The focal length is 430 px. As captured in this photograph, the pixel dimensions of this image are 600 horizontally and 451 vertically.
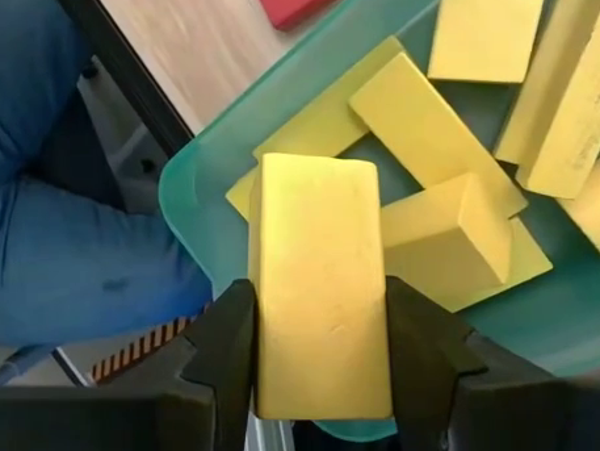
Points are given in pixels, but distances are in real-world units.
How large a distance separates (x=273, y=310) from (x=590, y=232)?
0.127m

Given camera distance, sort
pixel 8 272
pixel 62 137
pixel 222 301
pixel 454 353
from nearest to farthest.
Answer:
1. pixel 454 353
2. pixel 222 301
3. pixel 8 272
4. pixel 62 137

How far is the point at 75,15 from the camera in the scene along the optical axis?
0.218 metres

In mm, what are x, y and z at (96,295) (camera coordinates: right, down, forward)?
(-336, 115, 673)

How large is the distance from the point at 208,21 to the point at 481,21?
119mm

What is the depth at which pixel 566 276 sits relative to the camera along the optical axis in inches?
7.07

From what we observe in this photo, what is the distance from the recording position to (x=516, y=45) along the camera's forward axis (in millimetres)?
141

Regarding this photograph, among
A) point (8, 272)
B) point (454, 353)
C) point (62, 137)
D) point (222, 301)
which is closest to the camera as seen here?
point (454, 353)

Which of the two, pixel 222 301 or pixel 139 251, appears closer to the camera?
pixel 222 301

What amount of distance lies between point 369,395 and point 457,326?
2.5cm

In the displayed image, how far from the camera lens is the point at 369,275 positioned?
0.098 m

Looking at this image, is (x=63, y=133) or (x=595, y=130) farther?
(x=63, y=133)

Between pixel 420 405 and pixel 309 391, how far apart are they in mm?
23

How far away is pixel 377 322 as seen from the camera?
0.094m

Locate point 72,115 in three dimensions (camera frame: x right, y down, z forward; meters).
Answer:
(-0.401, -0.195, 0.718)

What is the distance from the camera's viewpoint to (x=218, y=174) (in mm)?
175

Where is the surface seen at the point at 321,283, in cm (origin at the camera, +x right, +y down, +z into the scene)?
(0.4, 1.3, 9.5)

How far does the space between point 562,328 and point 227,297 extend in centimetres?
13.9

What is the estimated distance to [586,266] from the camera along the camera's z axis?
0.177m

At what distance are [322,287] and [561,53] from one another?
0.115 meters

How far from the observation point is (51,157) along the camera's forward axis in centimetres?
72.3

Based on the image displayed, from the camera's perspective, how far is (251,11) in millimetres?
187

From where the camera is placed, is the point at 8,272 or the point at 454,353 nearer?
the point at 454,353
